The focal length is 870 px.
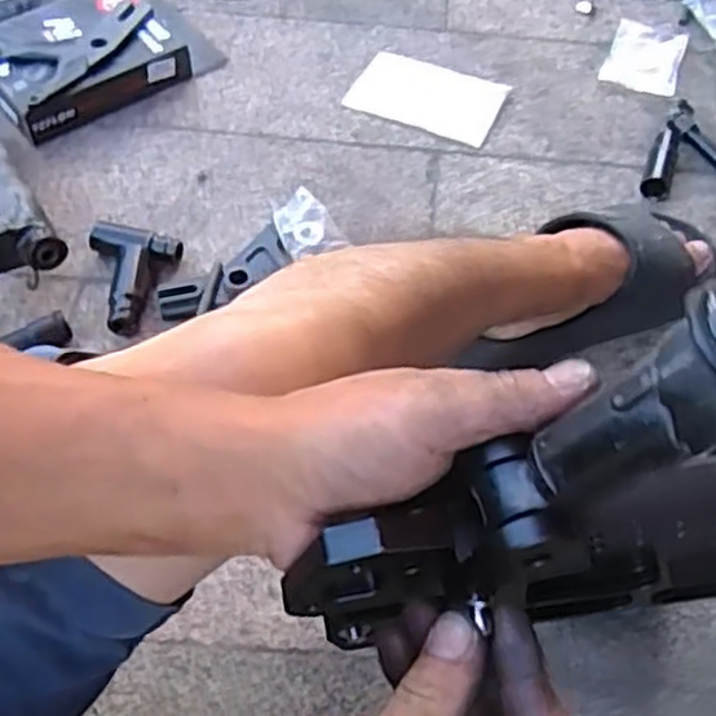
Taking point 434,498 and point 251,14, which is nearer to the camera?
point 434,498

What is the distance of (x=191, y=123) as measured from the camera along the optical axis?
0.853 metres

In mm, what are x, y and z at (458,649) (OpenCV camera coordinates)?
(31, 90, 268)

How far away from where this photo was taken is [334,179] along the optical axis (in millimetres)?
816

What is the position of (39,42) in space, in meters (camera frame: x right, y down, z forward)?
(-0.306, -0.304, 0.844)

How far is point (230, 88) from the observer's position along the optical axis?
0.884 meters

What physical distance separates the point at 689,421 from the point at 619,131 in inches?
27.82

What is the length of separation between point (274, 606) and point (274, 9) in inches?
26.28

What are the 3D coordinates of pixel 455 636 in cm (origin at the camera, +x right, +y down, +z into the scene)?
(3.1, 8.7, 27.1)

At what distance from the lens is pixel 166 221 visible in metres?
0.781

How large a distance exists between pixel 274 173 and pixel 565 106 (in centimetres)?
30.8

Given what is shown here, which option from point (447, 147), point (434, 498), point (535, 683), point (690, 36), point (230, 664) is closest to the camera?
point (535, 683)

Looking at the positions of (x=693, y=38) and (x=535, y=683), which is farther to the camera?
(x=693, y=38)

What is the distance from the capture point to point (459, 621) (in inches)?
10.75

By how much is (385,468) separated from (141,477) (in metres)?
0.084

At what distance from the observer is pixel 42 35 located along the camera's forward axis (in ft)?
2.790

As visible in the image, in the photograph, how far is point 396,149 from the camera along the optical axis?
840mm

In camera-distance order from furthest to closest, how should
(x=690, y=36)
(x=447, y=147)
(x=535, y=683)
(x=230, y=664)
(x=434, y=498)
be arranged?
(x=690, y=36), (x=447, y=147), (x=230, y=664), (x=434, y=498), (x=535, y=683)

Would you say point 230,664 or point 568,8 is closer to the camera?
point 230,664

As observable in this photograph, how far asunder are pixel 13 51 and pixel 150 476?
69.1 cm

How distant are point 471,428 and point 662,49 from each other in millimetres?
811

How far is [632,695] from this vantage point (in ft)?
1.795

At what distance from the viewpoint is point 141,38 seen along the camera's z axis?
0.854 meters
